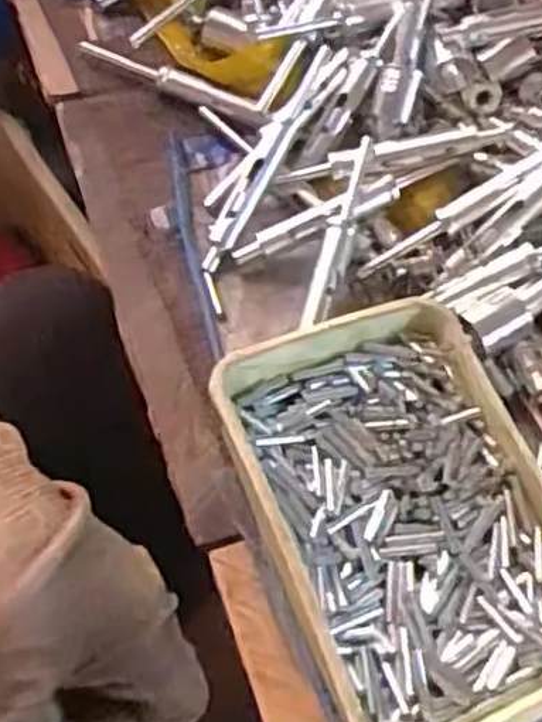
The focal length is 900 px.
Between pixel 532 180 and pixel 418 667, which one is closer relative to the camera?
pixel 418 667

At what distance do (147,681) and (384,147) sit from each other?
332 mm

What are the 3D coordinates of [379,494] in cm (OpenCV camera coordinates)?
(5.4, 6.4, 43.9)

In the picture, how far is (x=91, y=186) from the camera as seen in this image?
53.9cm

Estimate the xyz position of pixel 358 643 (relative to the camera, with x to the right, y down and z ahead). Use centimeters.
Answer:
(3.9, 12.4, 40.4)

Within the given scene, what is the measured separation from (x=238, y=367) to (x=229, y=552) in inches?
3.48

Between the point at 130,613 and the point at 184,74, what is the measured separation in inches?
14.90

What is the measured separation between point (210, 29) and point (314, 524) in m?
0.35

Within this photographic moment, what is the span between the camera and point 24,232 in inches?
41.86

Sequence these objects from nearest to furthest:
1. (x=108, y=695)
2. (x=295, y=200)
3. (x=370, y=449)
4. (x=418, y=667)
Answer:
(x=108, y=695) → (x=418, y=667) → (x=370, y=449) → (x=295, y=200)

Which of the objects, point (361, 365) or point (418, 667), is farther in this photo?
point (361, 365)

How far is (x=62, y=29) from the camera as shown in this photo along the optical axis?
0.60 meters

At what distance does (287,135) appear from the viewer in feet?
1.71

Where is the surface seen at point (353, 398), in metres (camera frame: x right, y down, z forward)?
(0.042, 0.019, 0.458)

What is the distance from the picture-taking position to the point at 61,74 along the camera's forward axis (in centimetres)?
58.2

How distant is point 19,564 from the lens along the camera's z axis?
292 mm

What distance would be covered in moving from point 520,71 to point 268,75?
0.16 meters

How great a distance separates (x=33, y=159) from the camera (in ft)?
3.03

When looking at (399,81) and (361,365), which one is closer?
(361,365)

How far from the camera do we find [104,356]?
2.301 feet

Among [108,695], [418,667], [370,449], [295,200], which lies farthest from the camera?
[295,200]

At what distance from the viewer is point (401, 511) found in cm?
43.7

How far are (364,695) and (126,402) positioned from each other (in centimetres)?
37.4
